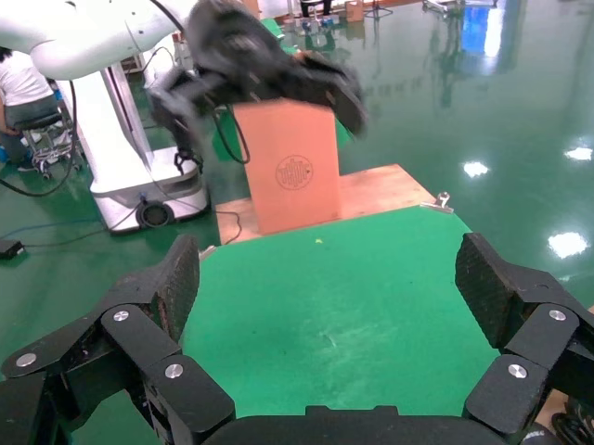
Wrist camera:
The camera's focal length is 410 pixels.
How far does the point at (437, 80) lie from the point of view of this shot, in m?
2.9
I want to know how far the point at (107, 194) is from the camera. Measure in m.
2.1
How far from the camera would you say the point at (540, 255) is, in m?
1.5
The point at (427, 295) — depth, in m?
0.7
